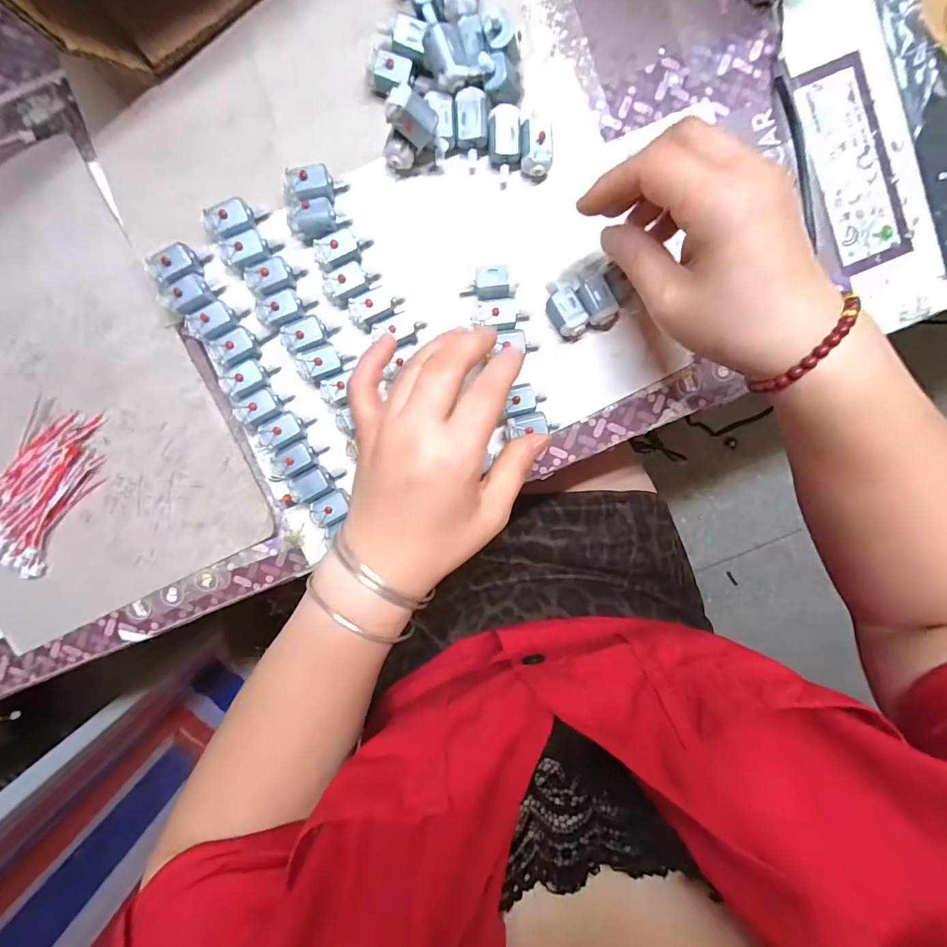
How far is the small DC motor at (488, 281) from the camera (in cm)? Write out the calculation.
Opposite edges: (459, 294), (516, 286)
True size: about 3.7 cm
Size in pixels = sqrt((516 - 459)^2 + (294 - 286)^2) = 58 px
Focal length: about 440 px
Depth = focal length * true size / size in pixels = 440 * 3.7 / 58 = 28.1 cm
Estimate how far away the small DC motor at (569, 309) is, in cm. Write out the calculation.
Opposite edges: (553, 290), (580, 336)
True size: about 3.4 cm
Size in pixels = sqrt((580 - 553)^2 + (336 - 290)^2) = 53 px
Depth = focal length * true size / size in pixels = 440 * 3.4 / 53 = 28.2 cm
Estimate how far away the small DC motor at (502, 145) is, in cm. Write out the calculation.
Opposite edges: (504, 103), (504, 187)
True size: about 5.1 cm
Size in pixels = 187 - 103 = 84 px
Depth = focal length * true size / size in pixels = 440 * 5.1 / 84 = 26.7 cm
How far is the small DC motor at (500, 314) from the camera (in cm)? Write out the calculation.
Opposite edges: (471, 319), (529, 314)
True size: about 3.8 cm
Size in pixels = sqrt((529 - 471)^2 + (319 - 314)^2) = 58 px
Depth = focal length * true size / size in pixels = 440 * 3.8 / 58 = 28.8 cm
